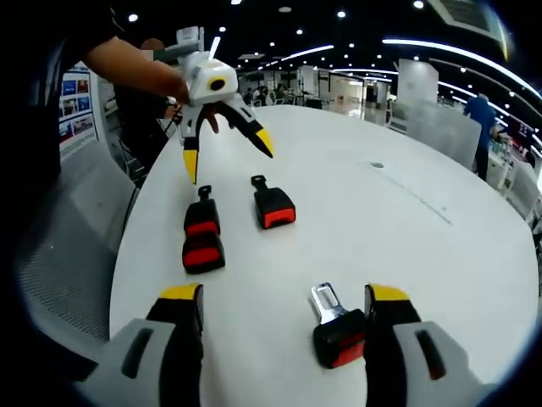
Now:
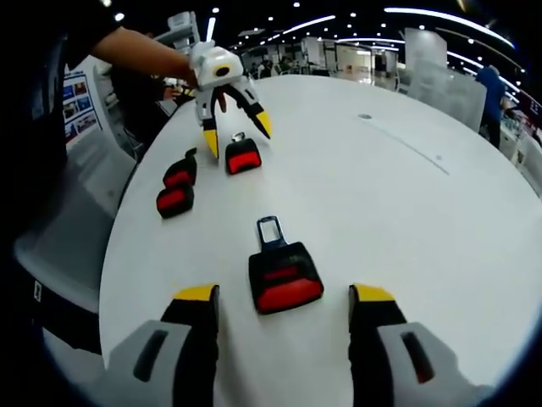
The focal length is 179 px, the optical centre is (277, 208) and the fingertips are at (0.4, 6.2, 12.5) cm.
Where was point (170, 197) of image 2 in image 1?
[201, 254]
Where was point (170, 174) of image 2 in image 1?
[192, 220]
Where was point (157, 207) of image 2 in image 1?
[183, 262]
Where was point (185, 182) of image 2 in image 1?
[212, 233]
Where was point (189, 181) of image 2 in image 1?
[215, 230]
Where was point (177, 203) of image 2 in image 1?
[209, 262]
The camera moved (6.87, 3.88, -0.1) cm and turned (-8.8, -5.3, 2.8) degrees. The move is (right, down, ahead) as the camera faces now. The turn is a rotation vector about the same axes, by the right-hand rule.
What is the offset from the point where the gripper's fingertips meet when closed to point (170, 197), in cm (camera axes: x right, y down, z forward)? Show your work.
Match in image 1: (201, 254)
Lens distortion: too large to triangulate
Depth ≈ 19.8 cm
Right of the camera ≈ -13.6 cm
Down from the camera ≈ -1.3 cm
From the fingertips = (right, down, depth) - fingertips = (-13.6, -1.3, 19.8) - (0.4, 6.2, 12.5) = (-14.0, -7.5, 7.3) cm
Would the fingertips close on that exact spot? no
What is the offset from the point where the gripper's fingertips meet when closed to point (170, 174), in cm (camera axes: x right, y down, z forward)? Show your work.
Match in image 1: (192, 220)
Lens distortion: too large to triangulate
Depth ≈ 23.3 cm
Right of the camera ≈ -16.3 cm
Down from the camera ≈ -5.2 cm
From the fingertips = (right, down, depth) - fingertips = (-16.3, -5.2, 23.3) - (0.4, 6.2, 12.5) = (-16.7, -11.4, 10.8) cm
Would the fingertips close on that exact spot? no
